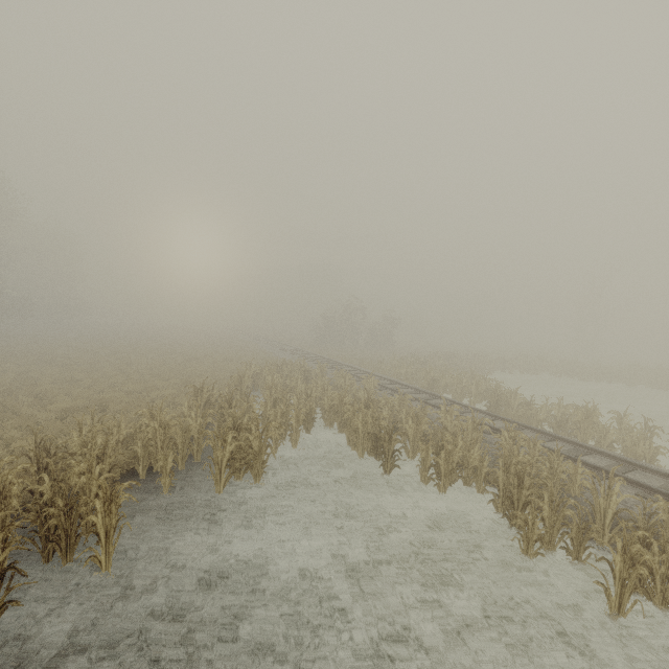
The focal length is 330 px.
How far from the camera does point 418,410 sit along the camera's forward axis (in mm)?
13469

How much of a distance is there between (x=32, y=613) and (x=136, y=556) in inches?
61.5

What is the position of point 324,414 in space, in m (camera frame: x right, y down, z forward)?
(-0.43, 3.49, 14.61)

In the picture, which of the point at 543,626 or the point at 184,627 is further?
the point at 543,626

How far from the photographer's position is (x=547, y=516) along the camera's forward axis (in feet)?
23.7

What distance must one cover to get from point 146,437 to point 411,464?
8.45 m

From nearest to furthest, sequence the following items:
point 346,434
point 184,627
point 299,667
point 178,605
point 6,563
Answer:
1. point 299,667
2. point 184,627
3. point 178,605
4. point 6,563
5. point 346,434

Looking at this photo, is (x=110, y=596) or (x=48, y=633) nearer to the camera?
(x=48, y=633)

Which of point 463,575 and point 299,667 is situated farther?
point 463,575

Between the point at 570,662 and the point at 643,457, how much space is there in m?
10.1

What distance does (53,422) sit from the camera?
1201cm

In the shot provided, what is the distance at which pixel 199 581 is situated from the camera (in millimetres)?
6121

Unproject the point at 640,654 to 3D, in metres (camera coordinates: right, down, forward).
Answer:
(4.93, 5.16, 5.39)

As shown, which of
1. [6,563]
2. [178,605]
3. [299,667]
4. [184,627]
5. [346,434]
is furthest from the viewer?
[346,434]

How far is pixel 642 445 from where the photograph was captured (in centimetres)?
1195

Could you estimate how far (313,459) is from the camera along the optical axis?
11.5 m

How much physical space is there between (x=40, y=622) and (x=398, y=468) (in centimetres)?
911

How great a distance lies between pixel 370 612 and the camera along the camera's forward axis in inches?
227

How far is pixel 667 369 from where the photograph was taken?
30266 mm

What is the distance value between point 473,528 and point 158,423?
9.16m
